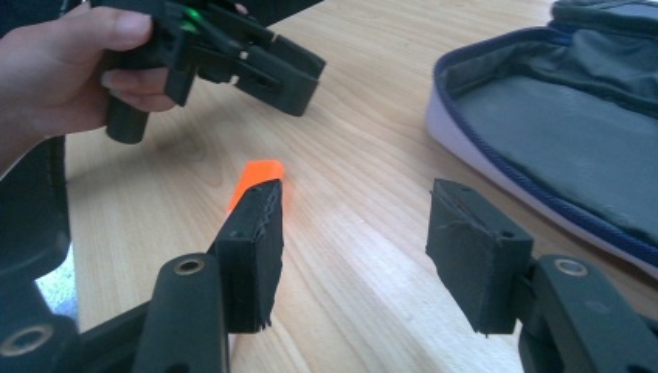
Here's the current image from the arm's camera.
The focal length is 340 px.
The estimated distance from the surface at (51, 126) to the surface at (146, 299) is 0.129 metres.
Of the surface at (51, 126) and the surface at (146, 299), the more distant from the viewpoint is the surface at (51, 126).
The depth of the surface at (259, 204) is 0.086 metres.
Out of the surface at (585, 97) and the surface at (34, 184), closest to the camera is the surface at (585, 97).
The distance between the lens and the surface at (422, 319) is 0.143 metres.
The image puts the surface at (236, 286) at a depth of 0.072 metres.
